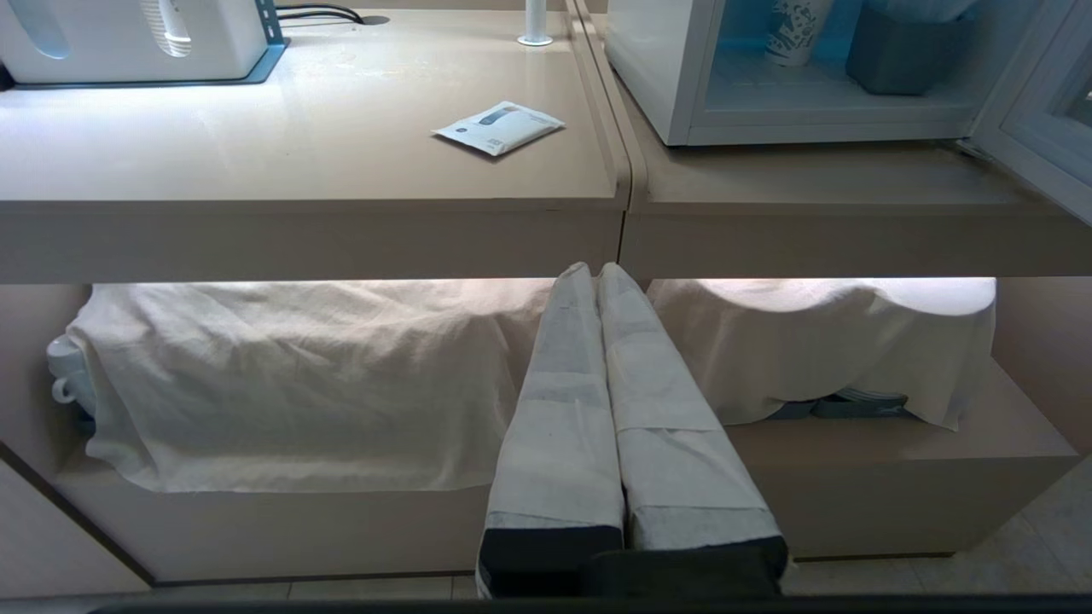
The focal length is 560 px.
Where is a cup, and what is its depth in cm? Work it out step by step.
Position in the image: (794, 24)
Opposite edges: (769, 28), (819, 34)
Apparent size = √((819 - 769)² + (34 - 28)²) = 50 px
True size ≈ 5.7 cm
Depth = focal length × true size / apparent size = 560 × 5.7 / 50 = 63.8 cm
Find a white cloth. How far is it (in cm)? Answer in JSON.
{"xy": [782, 339], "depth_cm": 83.9}
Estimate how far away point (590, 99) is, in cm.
68.4
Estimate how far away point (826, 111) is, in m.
0.590
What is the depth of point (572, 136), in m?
0.638
